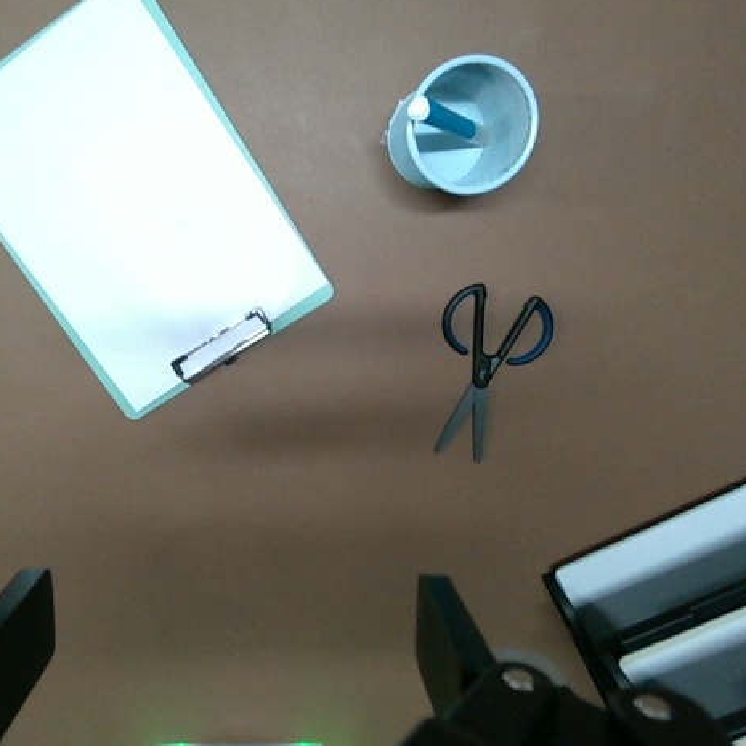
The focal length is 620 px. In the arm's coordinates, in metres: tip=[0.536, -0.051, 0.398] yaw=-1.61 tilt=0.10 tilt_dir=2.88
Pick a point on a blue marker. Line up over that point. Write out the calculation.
Blue marker: at (446, 121)
Where the gripper would land: (273, 337)
Error right in the image ≈ 0.128 m
Error up in the image ≈ 0.167 m
Image right, in the arm's axes = (cos(yaw), sin(yaw)) = (cos(-1.61), sin(-1.61)) = (-0.039, -0.999)
Image up, in the arm's axes = (-sin(yaw), cos(yaw)) = (0.999, -0.039)
Move = error right × image right + error up × image up = 0.128 × (-0.039, -0.999) + 0.167 × (0.999, -0.039) = (0.162, -0.134) m
Goal = tip + move = (0.536, -0.051) + (0.162, -0.134) = (0.698, -0.185) m
Length of the move = √(0.162² + (-0.134)²) = 0.210 m
Lined up to begin with (within 0.02 m)? 0.210 ≥ 0.02, so no
